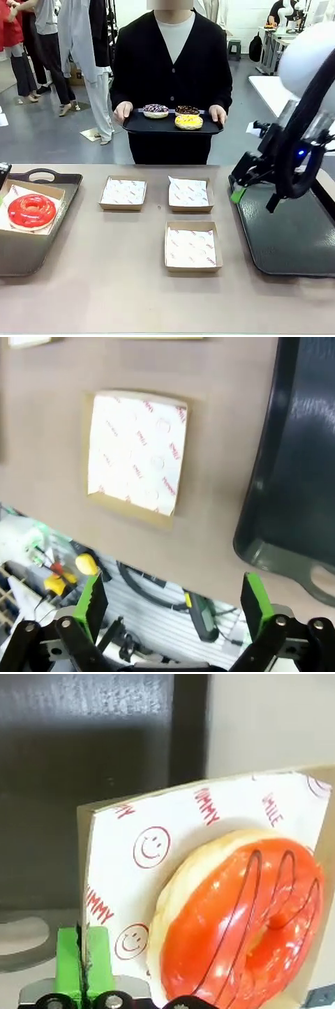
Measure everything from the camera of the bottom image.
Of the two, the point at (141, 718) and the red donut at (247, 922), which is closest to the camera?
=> red donut at (247, 922)
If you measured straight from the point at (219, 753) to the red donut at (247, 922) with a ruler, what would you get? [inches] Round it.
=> 7
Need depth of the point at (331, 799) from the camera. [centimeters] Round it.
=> 19
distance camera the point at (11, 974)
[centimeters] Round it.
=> 32
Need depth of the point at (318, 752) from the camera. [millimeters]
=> 340
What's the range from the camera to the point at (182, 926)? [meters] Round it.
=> 0.16
